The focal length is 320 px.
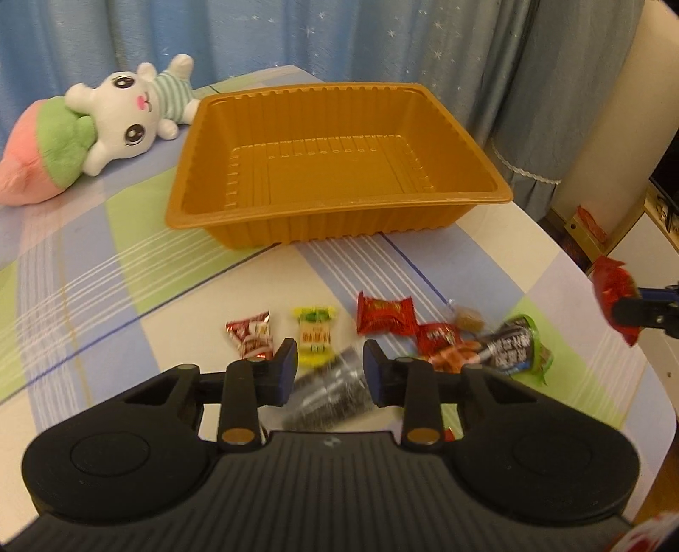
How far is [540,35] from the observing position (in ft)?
2.18

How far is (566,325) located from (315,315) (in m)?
0.24

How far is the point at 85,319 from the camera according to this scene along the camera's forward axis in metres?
0.22

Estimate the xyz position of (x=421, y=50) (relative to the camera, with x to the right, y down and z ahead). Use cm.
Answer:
(29.4, -72.0, 82.9)

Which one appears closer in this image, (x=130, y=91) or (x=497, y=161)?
(x=130, y=91)

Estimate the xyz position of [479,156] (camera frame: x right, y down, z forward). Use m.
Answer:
(0.139, -0.106, 0.260)

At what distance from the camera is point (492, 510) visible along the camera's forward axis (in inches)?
1.45

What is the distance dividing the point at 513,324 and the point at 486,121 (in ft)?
3.82

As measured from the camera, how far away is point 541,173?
1.03m

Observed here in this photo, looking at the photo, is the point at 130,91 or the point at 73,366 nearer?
the point at 73,366

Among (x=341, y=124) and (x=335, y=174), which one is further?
(x=341, y=124)

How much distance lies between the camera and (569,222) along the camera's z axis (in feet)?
3.58

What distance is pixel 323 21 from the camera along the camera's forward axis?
594 millimetres

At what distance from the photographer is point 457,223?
301mm

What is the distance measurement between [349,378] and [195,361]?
11.2 centimetres

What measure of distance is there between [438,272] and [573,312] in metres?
0.15

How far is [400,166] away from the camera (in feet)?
1.12

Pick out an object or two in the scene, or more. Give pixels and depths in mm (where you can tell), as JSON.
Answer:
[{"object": "plush rabbit", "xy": [132, 115], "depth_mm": 299}, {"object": "empty orange tray", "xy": [340, 200]}, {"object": "checked tablecloth", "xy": [106, 276], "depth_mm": 244}, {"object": "red-white packet", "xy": [251, 340], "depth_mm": 211}]
